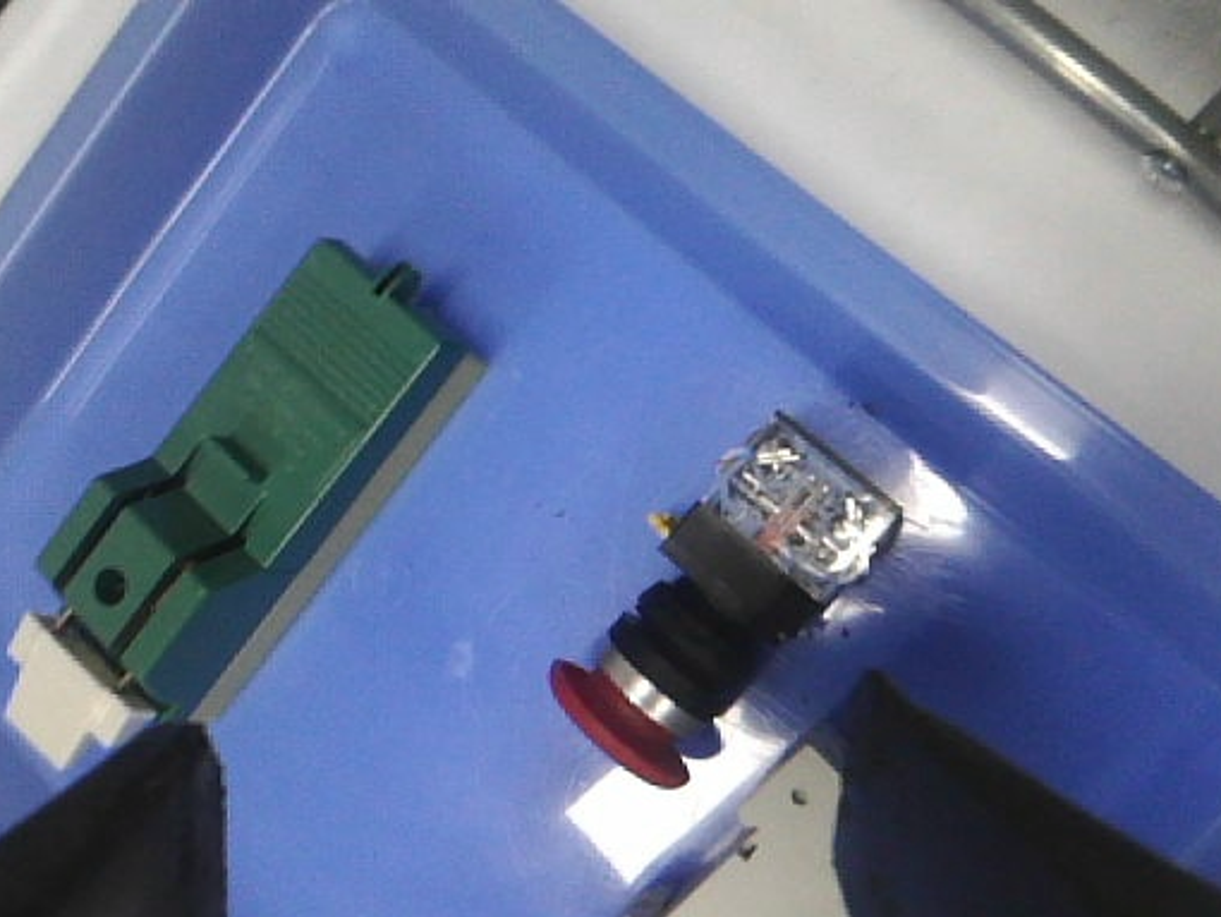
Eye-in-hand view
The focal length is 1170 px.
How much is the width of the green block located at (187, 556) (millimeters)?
50 millimeters
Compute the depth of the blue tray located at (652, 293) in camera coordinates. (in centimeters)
27.7 centimeters
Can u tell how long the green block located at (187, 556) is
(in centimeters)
11.3 centimeters
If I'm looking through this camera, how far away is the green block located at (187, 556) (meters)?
0.264 meters
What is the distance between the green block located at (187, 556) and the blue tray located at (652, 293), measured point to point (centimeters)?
12.3 centimeters
